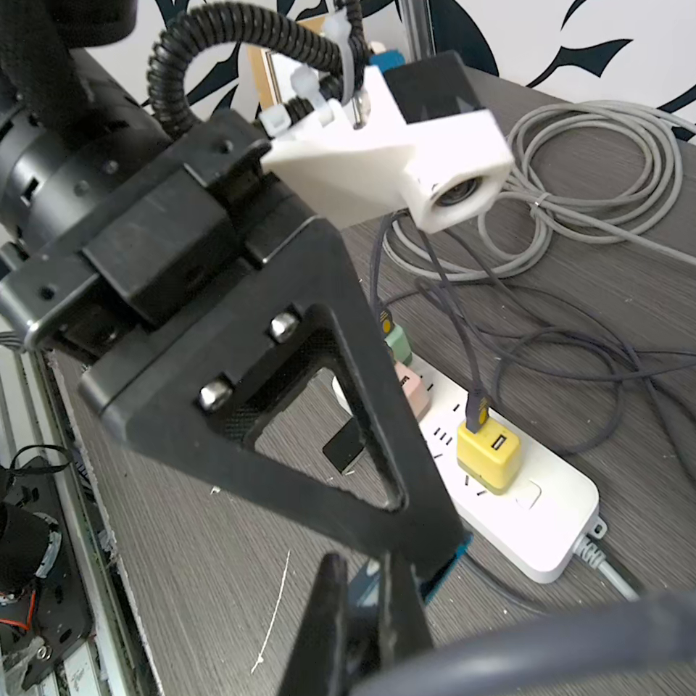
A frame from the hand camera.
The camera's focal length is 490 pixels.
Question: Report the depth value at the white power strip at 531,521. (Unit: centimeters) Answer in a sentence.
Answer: The distance from the camera to the white power strip at 531,521 is 32.7cm.

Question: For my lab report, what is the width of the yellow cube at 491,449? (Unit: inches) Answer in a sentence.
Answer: The breadth of the yellow cube at 491,449 is about 1.9in.

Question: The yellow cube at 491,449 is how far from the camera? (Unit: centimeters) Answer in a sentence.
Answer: In camera coordinates, the yellow cube at 491,449 has a depth of 31.9cm.

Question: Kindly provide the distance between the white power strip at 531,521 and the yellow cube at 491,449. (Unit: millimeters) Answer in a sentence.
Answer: In the real scene, the white power strip at 531,521 and the yellow cube at 491,449 are separated by 56mm, point to point.

